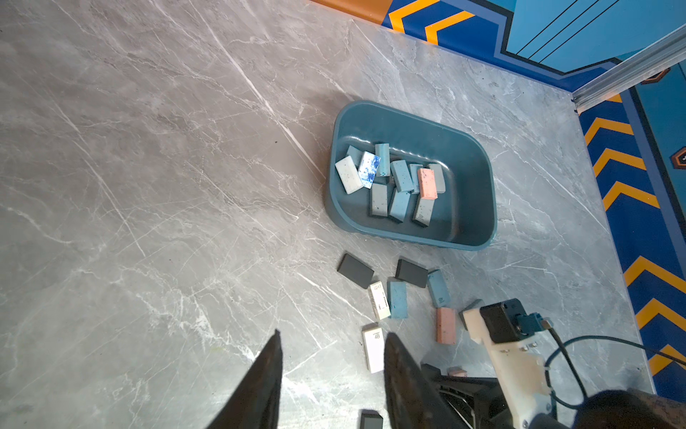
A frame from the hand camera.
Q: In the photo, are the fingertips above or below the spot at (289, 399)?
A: Above.
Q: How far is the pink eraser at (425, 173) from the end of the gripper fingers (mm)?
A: 322 millimetres.
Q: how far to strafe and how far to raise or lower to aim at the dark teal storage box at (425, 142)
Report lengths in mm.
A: 139 millimetres to the right / 9 millimetres up.
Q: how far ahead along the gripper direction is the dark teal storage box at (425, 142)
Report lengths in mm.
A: 313 millimetres.
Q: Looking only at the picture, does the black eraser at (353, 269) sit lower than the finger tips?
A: No.
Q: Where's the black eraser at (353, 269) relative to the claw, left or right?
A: Right.
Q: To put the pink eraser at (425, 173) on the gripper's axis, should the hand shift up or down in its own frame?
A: Down.
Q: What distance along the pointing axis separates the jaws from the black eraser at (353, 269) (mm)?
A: 184 millimetres.
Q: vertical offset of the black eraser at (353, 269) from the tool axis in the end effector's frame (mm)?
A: 115 millimetres down.
